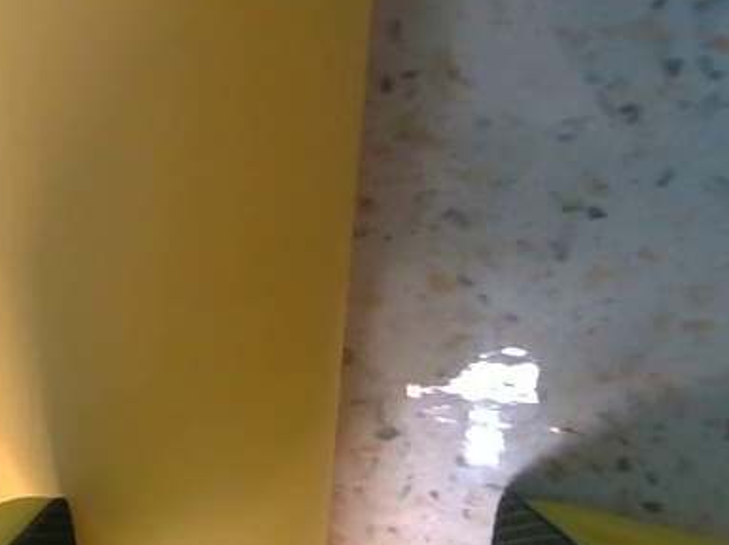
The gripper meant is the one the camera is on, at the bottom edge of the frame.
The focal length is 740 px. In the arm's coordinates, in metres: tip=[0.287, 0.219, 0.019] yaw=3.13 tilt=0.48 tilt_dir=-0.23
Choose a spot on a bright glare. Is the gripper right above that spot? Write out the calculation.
Bright glare: pixel (483, 386)
Spot straight below the gripper: (306, 509)
Offset right in the picture ≈ 0.020 m
Offset up in the picture ≈ 0.020 m
Picture right, in the arm's axes = (cos(yaw), sin(yaw)) = (cos(3.13), sin(3.13)) = (-1.000, 0.012)
Picture up, in the arm's axes = (-sin(yaw), cos(yaw)) = (-0.012, -1.000)
Move = offset right × picture right + offset up × picture up = 0.020 × (-1.000, 0.012) + 0.020 × (-0.012, -1.000) = (-0.020, -0.020) m
New position = tip + move = (0.287, 0.219) + (-0.020, -0.020) = (0.267, 0.199) m
Distance to move = √((-0.020)² + (-0.020)²) = 0.028 m
Lined up (within 0.02 m)? 0.028 ≥ 0.02, so no
